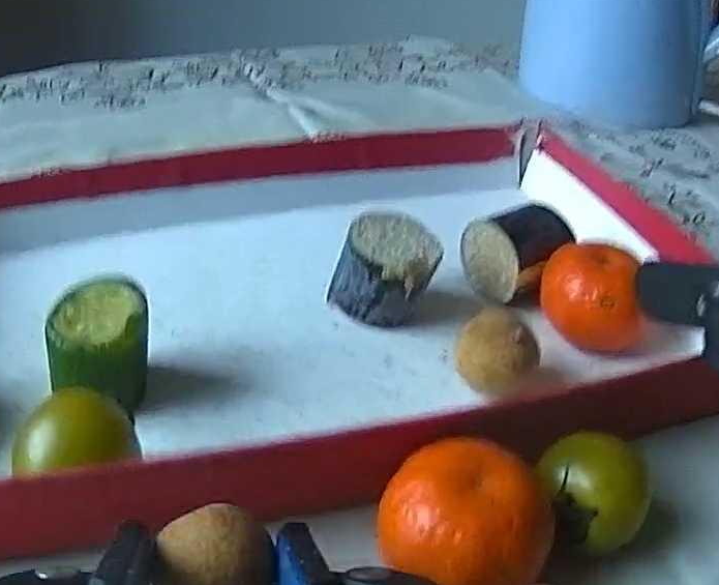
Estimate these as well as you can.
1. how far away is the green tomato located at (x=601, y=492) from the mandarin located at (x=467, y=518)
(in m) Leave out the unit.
0.043
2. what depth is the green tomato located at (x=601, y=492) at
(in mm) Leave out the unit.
189
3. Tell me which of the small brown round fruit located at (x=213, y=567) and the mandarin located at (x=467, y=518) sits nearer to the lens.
small brown round fruit
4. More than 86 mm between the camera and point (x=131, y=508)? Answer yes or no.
yes
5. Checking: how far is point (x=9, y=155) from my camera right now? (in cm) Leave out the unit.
43.0
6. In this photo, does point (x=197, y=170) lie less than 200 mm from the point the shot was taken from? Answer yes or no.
no
